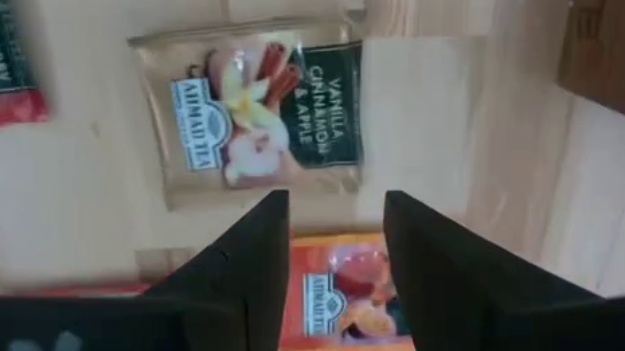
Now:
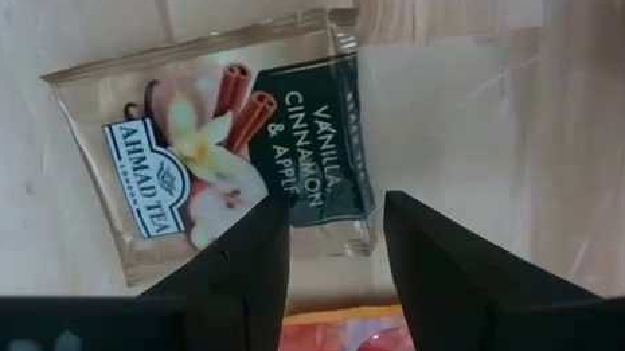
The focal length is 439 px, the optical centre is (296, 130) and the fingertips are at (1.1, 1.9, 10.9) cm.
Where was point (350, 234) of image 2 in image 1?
[345, 176]
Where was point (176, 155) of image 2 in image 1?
[224, 107]
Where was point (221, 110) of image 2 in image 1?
[261, 76]
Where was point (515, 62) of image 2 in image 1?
[471, 60]
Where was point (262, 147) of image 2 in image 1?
[289, 105]
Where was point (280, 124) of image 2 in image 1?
[304, 89]
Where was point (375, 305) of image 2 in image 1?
[357, 234]
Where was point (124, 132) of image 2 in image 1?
[185, 87]
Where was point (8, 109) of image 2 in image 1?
[89, 63]
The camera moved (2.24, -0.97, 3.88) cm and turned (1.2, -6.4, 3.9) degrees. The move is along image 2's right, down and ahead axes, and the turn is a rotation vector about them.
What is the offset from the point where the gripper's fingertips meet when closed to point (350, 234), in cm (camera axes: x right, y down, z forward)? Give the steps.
Match in image 1: (345, 176)
Lens distortion: small
With the camera's turn undone = (345, 176) rotated by (-1.2, 6.4, -3.9) degrees = (399, 181)
Shift in y = 181 − 234 = -53 px
Pixels from centre = 181 − 130 = 51 px
Depth = (focal length × move down − pixels from centre × move ahead) / shift = (439 × (-0.97) − 51 × 3.88) / (-53) = (-425.83 − 197.88) / (-53) = -623.71 / (-53) = 11.8 cm
Right of the camera = (x − centre x) × depth / focal length = (350 − 296) × 11.8 / 439 = 1.5 cm
Down from the camera = (y − centre y) × depth / focal length = (234 − 130) × 11.8 / 439 = 2.8 cm
From the fingertips = (right, down, depth) − fingertips = (1.5, 2.8, 11.8) − (1.1, 1.9, 10.9) = (0.4, 0.9, 0.9) cm
Between the fingers? maybe
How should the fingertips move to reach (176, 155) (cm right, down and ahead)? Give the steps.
Match in image 1: (224, 107)
Lens distortion: small
With the camera's turn undone = (224, 107) rotated by (-1.2, 6.4, -3.9) degrees = (273, 120)
Shift in x = 273 − 176 = 97 px
Pixels from centre = 273 − 296 = -23 px
Depth = (focal length × move right − pixels from centre × move ahead) / shift = (439 × 2.24 − (-23) × 3.88) / 97 = (983.36 − (-89.24)) / 97 = 1072.6 / 97 = 11.1 cm
Right of the camera = (x − centre x) × depth / focal length = (176 − 296) × 11.1 / 439 = -3.0 cm
Down from the camera = (y − centre y) × depth / focal length = (155 − 130) × 11.1 / 439 = 0.6 cm
From the fingertips = (right, down, depth) − fingertips = (-3.0, 0.6, 11.1) − (1.1, 1.9, 10.9) = (-4.1, -1.3, 0.2) cm
Between the fingers? maybe
